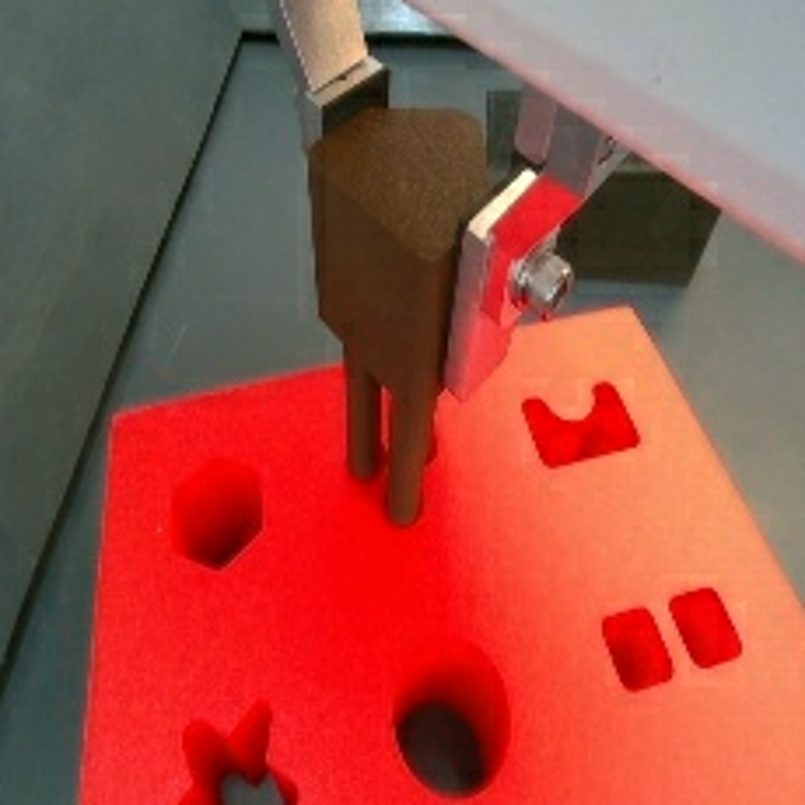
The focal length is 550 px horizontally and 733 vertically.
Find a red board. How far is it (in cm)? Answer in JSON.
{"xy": [631, 666], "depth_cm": 19.1}
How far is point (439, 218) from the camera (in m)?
0.116
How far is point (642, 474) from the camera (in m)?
0.206
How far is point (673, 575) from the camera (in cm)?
18.6
